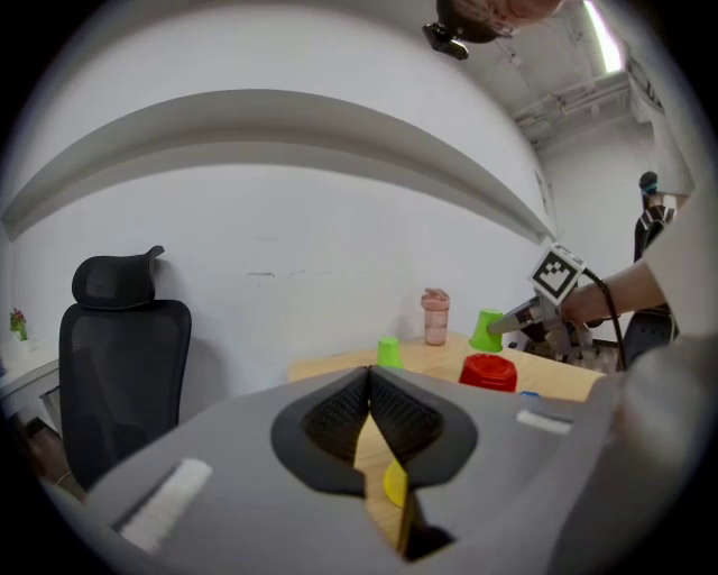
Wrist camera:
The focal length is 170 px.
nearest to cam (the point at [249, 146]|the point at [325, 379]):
The point at [325, 379]
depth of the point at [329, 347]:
504 mm
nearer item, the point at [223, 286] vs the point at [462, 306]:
The point at [223, 286]
